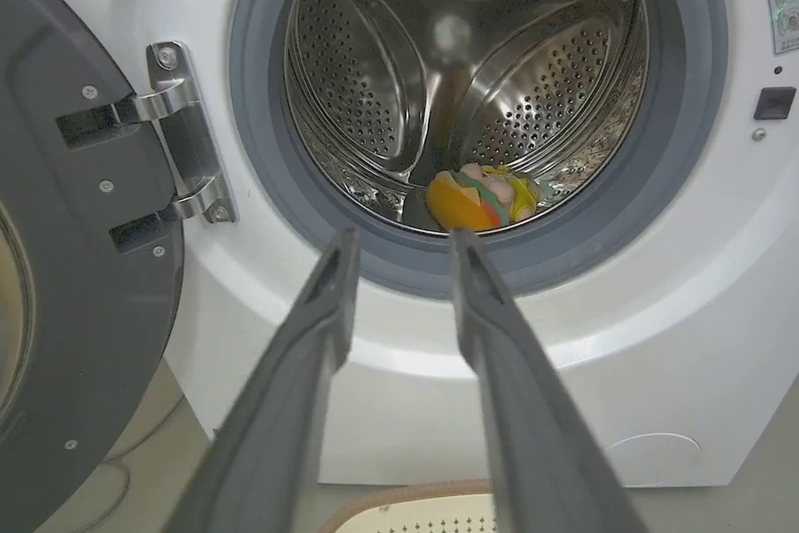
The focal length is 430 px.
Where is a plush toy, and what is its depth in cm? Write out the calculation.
Location: (481, 197)
Opposite edges: (426, 197), (539, 197)
Size in pixels = 539 − 426 = 113 px
True size ≈ 16.3 cm
Distance from the camera = focal length × true size / size in pixels = 430 × 16.3 / 113 = 62.0 cm
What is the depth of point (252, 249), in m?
0.376
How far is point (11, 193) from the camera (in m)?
0.235
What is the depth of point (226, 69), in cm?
30.0
